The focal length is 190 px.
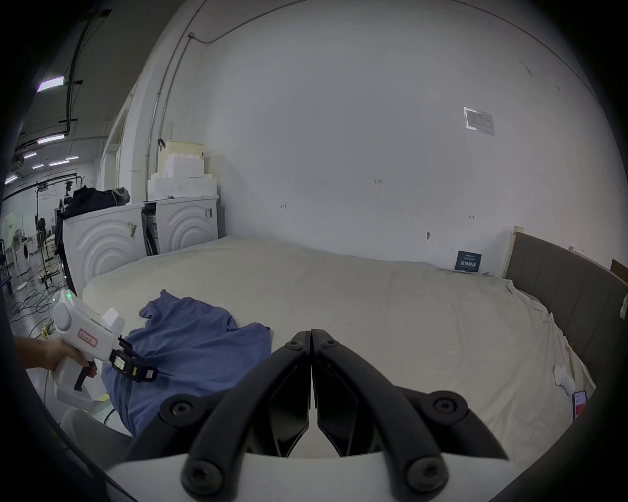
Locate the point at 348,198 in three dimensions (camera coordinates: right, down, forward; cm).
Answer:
(21.4, -33.1, 111.6)

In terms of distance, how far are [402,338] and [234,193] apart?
5.137 ft

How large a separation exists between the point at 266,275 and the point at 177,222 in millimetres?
878

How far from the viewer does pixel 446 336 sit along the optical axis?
39.6 centimetres

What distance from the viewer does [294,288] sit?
0.664 m

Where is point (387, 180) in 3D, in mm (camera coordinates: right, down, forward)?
(432, -424, 1000)

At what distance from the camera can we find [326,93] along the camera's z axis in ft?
3.188

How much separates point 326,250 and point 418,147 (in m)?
0.886

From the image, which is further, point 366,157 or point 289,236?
point 289,236

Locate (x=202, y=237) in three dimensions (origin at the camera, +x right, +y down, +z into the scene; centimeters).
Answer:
(-88.9, -11.2, 130.1)

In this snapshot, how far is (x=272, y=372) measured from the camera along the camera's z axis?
63 millimetres

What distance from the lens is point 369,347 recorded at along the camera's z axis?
39.6cm

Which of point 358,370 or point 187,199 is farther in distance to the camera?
point 187,199

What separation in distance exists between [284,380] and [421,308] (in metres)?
0.625

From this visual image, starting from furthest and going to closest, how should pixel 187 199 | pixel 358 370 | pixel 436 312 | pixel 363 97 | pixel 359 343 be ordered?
pixel 187 199, pixel 363 97, pixel 436 312, pixel 359 343, pixel 358 370

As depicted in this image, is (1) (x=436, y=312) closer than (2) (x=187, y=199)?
Yes

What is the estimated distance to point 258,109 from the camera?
1182mm

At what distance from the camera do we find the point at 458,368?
0.288m

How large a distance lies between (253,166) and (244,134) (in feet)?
1.079

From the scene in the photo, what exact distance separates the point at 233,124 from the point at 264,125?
0.378 metres

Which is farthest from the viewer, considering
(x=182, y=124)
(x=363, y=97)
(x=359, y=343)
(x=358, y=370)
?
(x=182, y=124)

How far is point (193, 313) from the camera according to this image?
1.509ft

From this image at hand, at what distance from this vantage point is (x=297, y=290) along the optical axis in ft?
2.128
